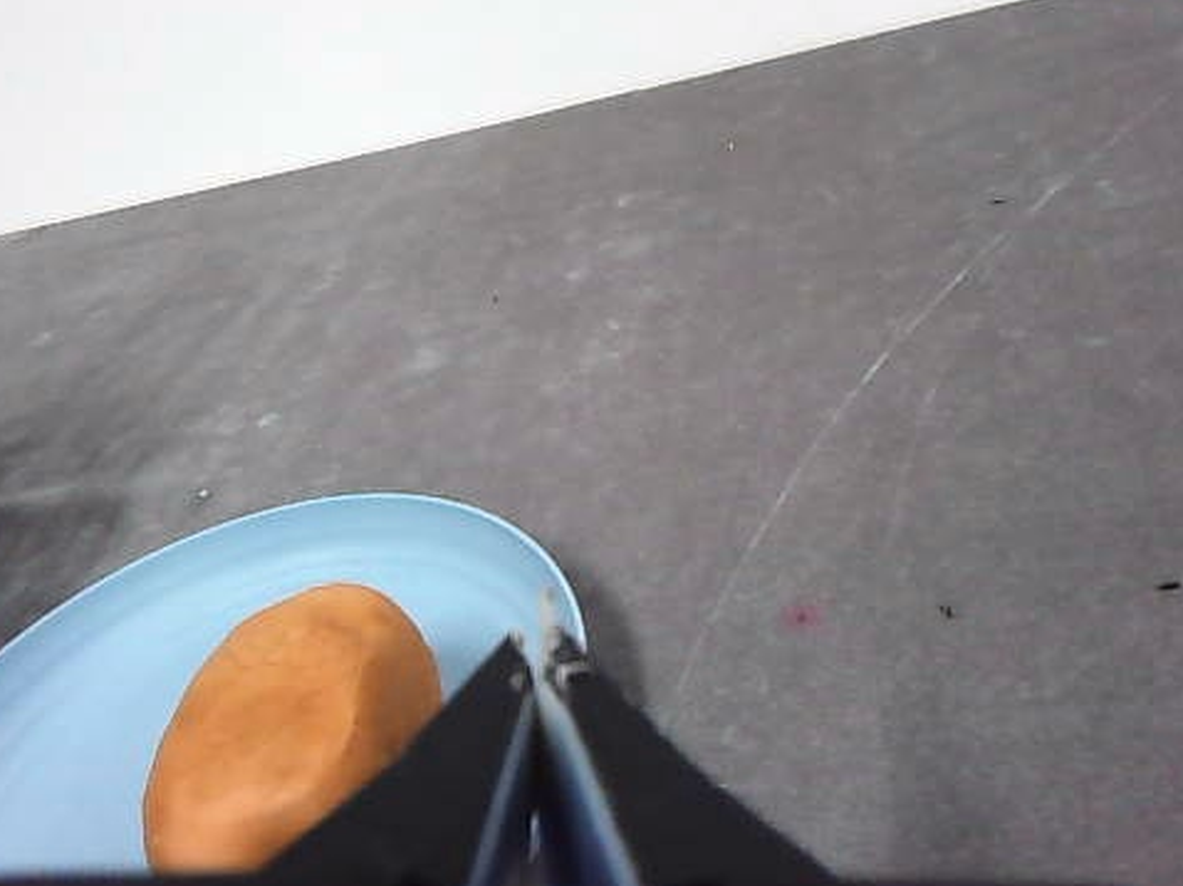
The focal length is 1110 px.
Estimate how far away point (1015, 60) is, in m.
0.60
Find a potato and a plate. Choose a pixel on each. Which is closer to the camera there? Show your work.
Potato: at (318, 689), depth ≈ 24.5 cm
Plate: at (21, 780), depth ≈ 31.7 cm
Compare the depths: 24.5 < 31.7
Closer: potato
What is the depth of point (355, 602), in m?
0.28
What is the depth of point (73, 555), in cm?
43.3
